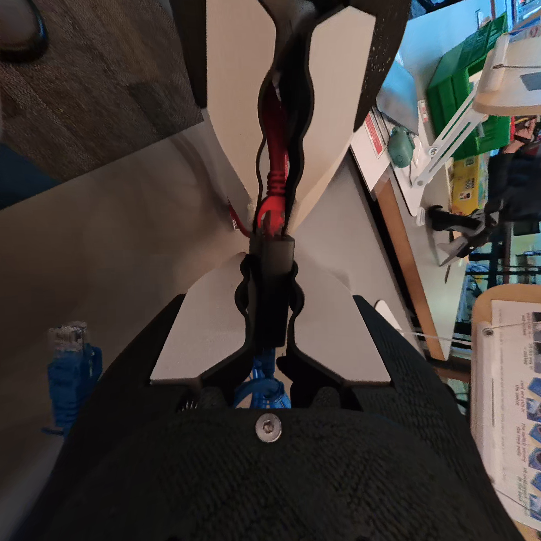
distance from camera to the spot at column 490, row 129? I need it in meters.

0.611 meters.

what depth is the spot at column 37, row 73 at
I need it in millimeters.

668 millimeters.

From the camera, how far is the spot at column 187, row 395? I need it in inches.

2.4 inches.

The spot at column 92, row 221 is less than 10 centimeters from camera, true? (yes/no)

No.

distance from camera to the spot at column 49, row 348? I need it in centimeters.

15.3 centimeters.

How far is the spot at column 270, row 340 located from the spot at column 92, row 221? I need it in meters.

0.159 meters.

